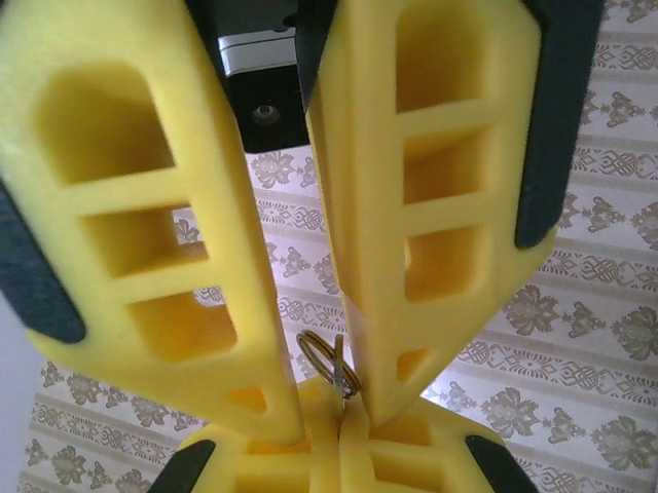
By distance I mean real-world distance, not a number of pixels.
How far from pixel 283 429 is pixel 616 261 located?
0.588 m

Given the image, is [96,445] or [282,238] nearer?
[282,238]

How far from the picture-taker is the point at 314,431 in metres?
0.067

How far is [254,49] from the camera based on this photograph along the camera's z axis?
116 millimetres

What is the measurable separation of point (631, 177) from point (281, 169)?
1.580 feet

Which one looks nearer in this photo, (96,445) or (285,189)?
(285,189)

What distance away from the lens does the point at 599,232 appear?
0.520 meters

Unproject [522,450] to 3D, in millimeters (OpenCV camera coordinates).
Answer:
(255, 272, 530)

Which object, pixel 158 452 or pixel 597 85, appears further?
pixel 158 452

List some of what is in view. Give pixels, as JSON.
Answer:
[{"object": "small metal ring", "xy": [329, 362]}]

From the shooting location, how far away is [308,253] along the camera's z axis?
1.985 ft

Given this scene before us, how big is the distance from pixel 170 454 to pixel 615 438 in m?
0.638

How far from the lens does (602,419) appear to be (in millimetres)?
509

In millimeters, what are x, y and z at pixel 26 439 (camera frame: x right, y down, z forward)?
(-543, 340, 703)

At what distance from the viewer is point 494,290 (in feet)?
0.177

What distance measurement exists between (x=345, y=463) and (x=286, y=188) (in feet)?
1.898

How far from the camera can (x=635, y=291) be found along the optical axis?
50.7cm

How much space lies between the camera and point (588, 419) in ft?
1.683
